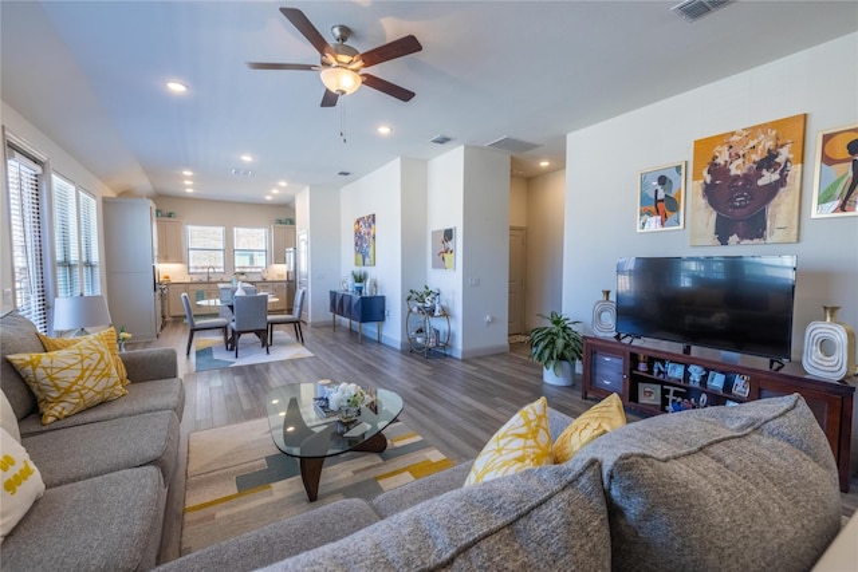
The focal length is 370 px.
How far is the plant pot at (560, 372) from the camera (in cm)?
398.6
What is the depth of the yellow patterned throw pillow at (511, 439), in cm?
105.0
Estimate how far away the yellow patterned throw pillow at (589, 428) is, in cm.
105.2
